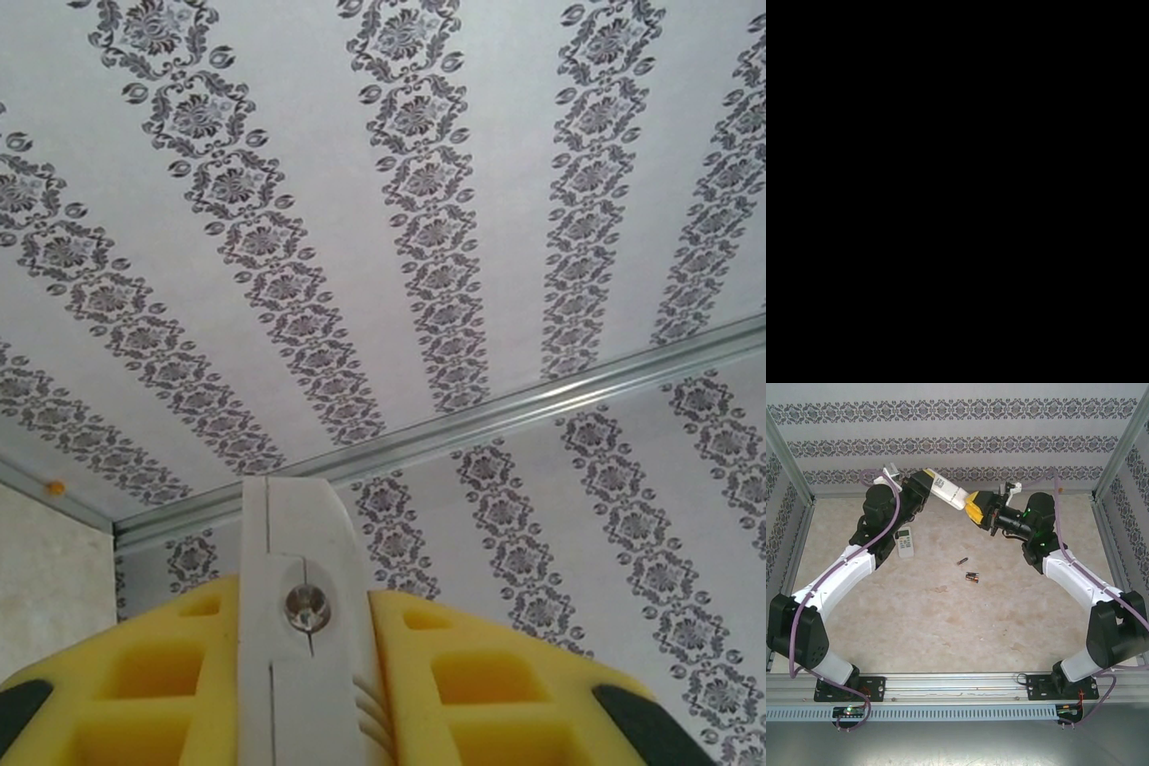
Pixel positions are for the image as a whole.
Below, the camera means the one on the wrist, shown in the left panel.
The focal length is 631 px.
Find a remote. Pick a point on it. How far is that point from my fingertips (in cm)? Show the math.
Where the fingertips would meet: pixel (321, 616), depth ≈ 9.4 cm
Remote: pixel (297, 606), depth ≈ 7.4 cm
Forward = object depth - fingertip depth = 7.4 - 9.4 = -2.0 cm
Right of the fingertips ≈ -0.3 cm
Down from the fingertips ≈ -0.8 cm
Straight-line distance = √(forward² + right² + down²) = √((-2.0)² + (-0.3)² + (-0.8)²) = 2.2 cm
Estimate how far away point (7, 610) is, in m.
0.574
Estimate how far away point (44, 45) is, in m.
0.338
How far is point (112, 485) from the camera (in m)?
0.781
